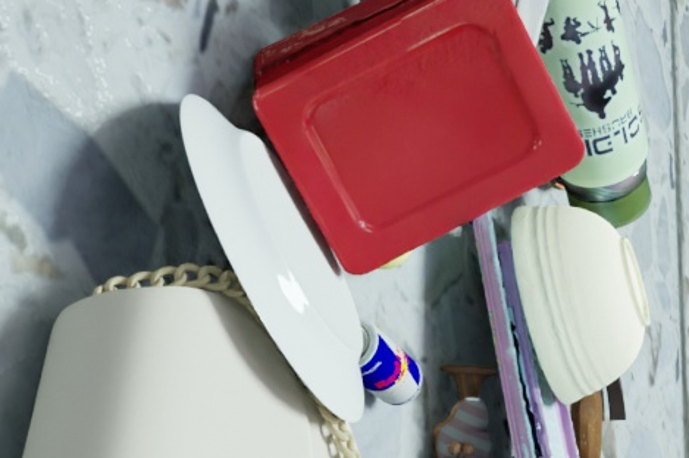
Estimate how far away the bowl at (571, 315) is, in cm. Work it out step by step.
Edge pixels: (526, 205), (578, 400)
True size ≈ 15.0 cm
Size in pixels = sqrt((578 - 526)^2 + (400 - 205)^2) = 202 px
Focal length ≈ 1350 px
Distance from the camera = focal length * true size / size in pixels = 1350 * 15.0 / 202 = 100.2 cm
